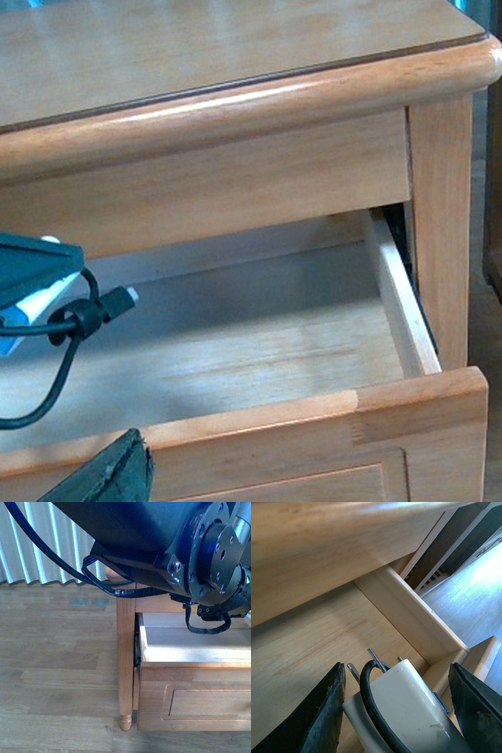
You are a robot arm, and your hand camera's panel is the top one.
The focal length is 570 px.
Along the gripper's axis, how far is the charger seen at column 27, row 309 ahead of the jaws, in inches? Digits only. 5.3
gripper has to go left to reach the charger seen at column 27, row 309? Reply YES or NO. YES
